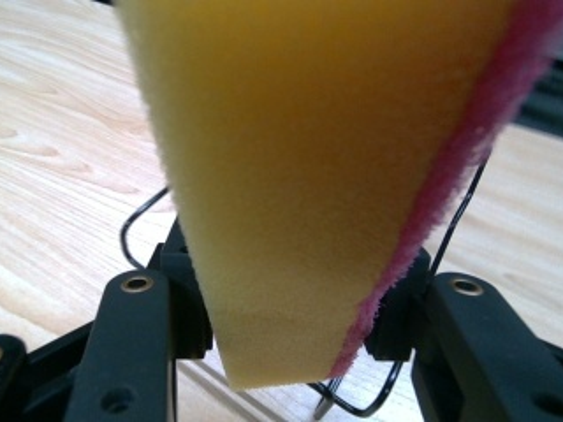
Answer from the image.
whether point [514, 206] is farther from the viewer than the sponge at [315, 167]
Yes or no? yes
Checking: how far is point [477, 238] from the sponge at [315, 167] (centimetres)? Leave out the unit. 27.5
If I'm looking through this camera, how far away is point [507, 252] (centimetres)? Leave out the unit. 27.2
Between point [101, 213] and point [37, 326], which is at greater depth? point [101, 213]
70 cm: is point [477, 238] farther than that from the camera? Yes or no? no
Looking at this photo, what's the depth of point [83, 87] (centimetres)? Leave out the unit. 36.0
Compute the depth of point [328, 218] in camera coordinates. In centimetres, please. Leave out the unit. 4.4
